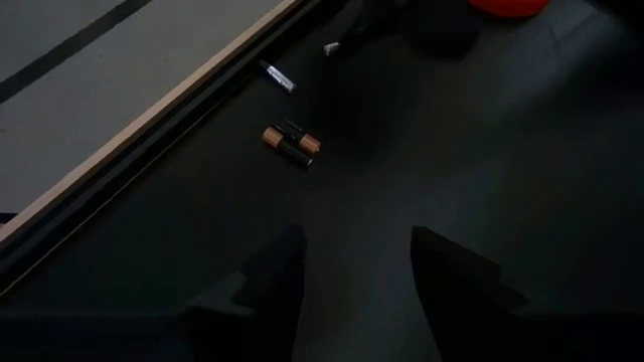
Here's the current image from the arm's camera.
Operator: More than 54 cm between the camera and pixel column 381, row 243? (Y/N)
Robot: N
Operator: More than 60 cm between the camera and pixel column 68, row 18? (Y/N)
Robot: Y
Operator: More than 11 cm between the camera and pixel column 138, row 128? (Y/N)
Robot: Y
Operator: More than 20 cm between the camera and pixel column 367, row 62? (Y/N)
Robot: Y
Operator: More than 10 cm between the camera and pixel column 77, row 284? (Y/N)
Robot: Y
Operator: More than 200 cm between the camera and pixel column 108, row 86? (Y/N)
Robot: N
